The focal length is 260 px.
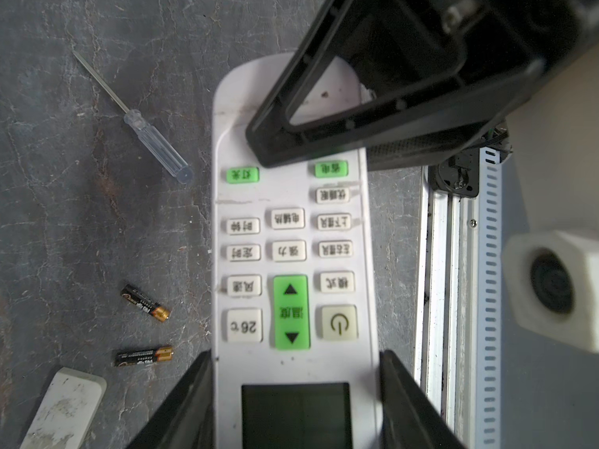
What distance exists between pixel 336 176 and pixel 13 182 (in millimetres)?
280

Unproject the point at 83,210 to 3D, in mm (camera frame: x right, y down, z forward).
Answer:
(-187, -11, 228)

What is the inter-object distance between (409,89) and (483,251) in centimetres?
34.8

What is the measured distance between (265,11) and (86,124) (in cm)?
21.5

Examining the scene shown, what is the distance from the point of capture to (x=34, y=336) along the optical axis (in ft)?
0.69

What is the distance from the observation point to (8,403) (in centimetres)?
20.4

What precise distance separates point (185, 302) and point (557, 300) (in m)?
0.25

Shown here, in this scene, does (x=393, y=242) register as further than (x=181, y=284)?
Yes

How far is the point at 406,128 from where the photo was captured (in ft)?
0.26

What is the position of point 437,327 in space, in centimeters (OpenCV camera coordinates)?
(16.4, 11.5, 31.9)

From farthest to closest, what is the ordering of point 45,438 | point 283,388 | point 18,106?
point 18,106
point 45,438
point 283,388

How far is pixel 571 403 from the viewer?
14.33 inches

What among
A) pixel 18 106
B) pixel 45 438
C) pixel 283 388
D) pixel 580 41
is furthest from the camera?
pixel 18 106

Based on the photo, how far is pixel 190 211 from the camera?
0.827 feet

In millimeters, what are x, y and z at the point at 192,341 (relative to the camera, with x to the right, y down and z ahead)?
(-97, 100, 243)

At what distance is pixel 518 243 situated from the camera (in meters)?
0.10

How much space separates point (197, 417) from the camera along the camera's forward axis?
0.226 feet

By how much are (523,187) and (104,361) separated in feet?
0.99

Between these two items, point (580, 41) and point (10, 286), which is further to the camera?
point (10, 286)

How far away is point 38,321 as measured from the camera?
0.21 meters

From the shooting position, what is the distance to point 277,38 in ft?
0.96

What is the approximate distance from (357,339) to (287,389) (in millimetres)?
26

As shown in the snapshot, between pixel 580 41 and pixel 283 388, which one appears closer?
pixel 580 41
